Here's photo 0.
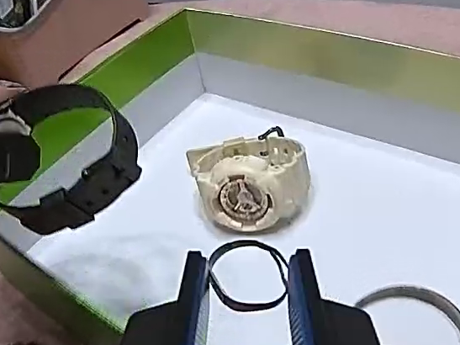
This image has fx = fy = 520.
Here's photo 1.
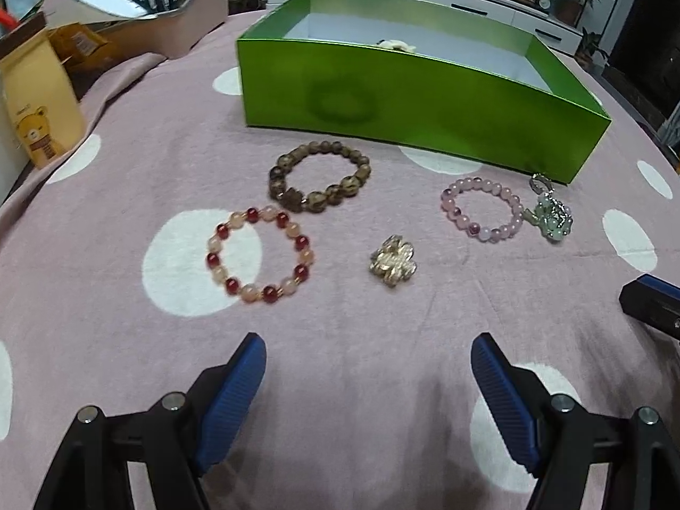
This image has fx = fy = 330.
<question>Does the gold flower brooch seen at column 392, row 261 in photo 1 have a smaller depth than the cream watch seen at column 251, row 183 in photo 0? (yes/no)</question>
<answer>Yes.</answer>
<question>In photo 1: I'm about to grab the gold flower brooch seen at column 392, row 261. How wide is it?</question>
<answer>~0.023 m.</answer>
